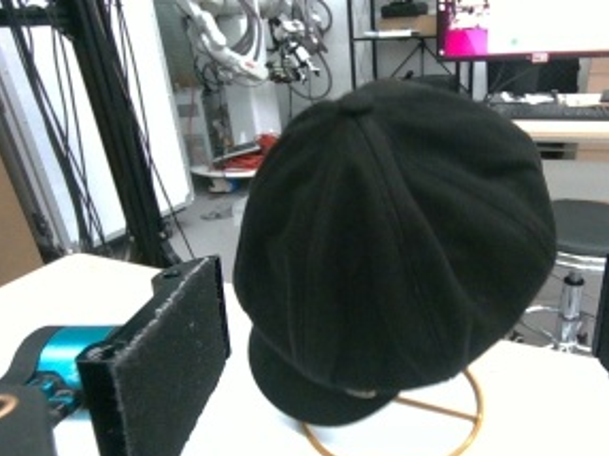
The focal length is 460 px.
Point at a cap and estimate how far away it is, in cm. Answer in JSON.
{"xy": [397, 246], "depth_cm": 23.3}
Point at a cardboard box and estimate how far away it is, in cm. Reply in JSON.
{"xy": [420, 24], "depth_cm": 287.3}
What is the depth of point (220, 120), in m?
3.00
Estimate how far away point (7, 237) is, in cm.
171.7
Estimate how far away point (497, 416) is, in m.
0.38
